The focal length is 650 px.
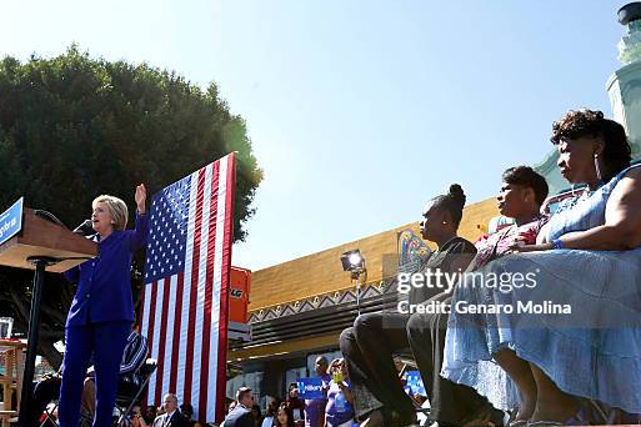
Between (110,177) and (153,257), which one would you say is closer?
(153,257)

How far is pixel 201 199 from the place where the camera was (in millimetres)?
8326

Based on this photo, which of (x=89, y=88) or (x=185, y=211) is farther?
(x=89, y=88)

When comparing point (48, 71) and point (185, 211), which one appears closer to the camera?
point (185, 211)

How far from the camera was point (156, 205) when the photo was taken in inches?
369

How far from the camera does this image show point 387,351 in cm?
266

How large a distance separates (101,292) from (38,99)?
12.3 m

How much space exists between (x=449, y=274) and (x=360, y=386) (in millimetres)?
586

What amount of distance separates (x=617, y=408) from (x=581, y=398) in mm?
106

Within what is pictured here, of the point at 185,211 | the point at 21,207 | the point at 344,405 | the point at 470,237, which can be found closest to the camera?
the point at 21,207

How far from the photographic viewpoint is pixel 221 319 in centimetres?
734

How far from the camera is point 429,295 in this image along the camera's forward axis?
2.61 meters

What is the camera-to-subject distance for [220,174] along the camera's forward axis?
8052 mm

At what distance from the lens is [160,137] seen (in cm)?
1451

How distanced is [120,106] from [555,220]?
13543mm

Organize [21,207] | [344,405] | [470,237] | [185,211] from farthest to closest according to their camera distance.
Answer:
[470,237]
[185,211]
[344,405]
[21,207]

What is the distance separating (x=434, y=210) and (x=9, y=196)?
1226cm

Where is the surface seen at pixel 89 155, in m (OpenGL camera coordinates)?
(-5.01, 1.26, -13.95)

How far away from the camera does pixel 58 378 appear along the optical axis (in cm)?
417

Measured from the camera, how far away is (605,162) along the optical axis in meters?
2.31

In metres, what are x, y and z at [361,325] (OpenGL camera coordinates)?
(0.17, -0.46, -2.68)

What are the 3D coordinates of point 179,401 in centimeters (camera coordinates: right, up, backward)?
(-166, -221, -759)

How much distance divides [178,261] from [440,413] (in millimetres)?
6606
